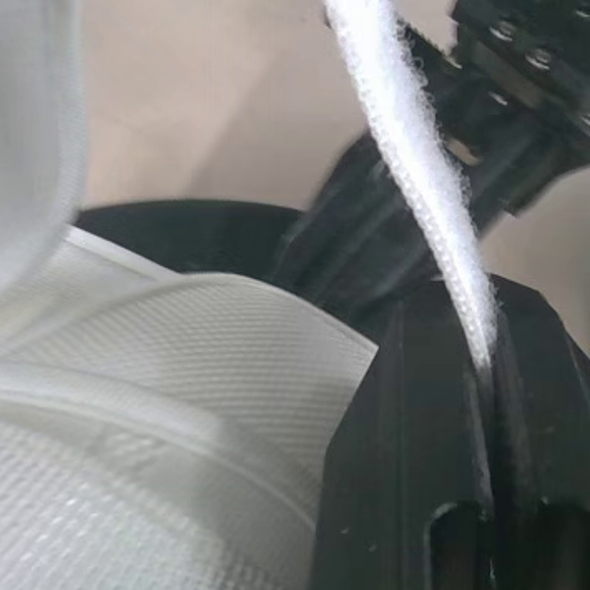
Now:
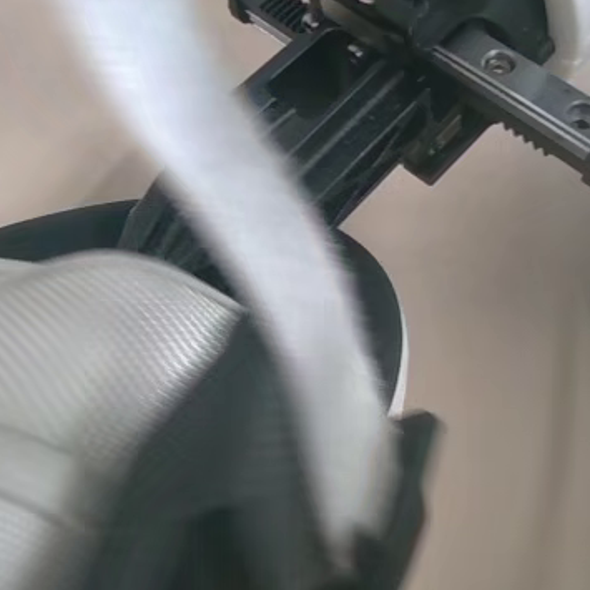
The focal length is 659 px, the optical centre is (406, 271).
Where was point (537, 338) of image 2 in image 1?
hidden
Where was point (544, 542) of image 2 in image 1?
hidden
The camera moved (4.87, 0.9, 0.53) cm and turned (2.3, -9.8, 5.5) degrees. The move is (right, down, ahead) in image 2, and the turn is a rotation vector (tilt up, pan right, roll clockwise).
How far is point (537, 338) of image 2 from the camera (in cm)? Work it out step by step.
Match in image 1: hidden, so can't triangulate
Depth ≈ 21.1 cm
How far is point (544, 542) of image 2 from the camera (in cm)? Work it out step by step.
Match in image 1: hidden, so can't triangulate
Depth ≈ 18.2 cm
